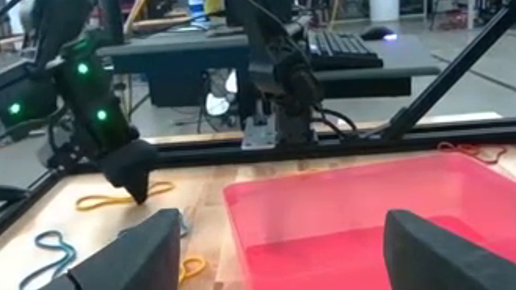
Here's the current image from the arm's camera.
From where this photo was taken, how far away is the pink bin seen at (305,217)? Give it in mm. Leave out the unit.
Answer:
464
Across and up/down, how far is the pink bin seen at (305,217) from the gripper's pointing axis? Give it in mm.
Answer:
right 50; down 167
